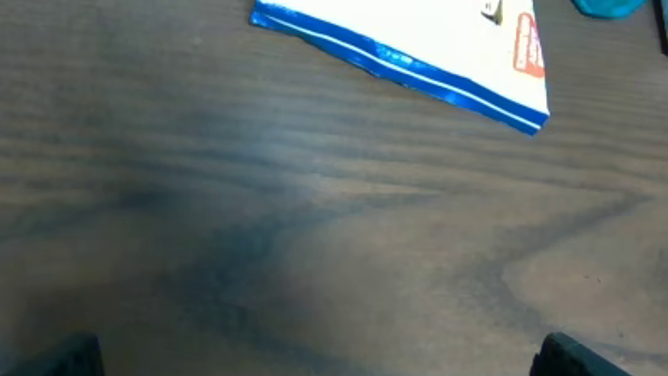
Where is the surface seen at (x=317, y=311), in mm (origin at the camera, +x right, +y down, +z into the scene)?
(-6, 43, 196)

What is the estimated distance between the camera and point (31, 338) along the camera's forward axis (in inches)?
6.48

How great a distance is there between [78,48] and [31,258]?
81mm

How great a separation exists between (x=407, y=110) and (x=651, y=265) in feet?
0.430

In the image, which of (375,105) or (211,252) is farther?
(375,105)

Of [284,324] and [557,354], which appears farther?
[284,324]

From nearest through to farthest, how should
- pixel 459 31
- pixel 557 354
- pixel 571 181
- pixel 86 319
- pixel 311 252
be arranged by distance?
1. pixel 557 354
2. pixel 86 319
3. pixel 311 252
4. pixel 459 31
5. pixel 571 181

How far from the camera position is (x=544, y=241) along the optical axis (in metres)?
0.237

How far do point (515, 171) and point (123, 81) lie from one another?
0.553 ft

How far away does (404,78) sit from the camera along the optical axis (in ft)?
0.781

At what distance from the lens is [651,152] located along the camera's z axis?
0.277 meters

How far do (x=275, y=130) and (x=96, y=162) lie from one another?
67mm

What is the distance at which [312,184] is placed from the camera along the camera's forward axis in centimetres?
21.3

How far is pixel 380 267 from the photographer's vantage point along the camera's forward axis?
209 millimetres

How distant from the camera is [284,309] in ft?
0.630

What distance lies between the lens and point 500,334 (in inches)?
8.46

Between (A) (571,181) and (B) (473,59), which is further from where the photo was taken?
(A) (571,181)

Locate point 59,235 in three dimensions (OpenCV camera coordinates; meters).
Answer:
(-0.090, 0.016, 0.177)

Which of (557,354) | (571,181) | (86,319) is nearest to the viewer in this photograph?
(557,354)

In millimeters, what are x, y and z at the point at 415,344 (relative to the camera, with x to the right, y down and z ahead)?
(30, 57, 203)

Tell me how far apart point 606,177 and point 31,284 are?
0.244 meters

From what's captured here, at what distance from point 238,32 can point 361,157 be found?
0.073 m

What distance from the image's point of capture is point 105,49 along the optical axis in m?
0.205
